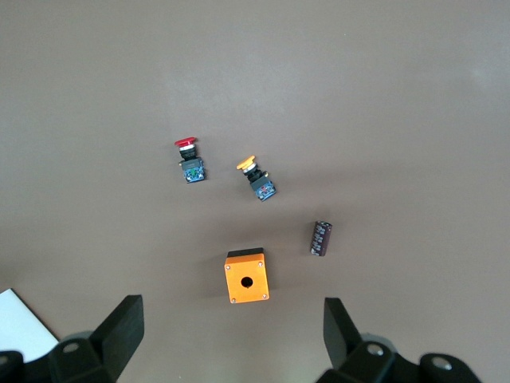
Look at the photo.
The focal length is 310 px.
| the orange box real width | 72 mm |
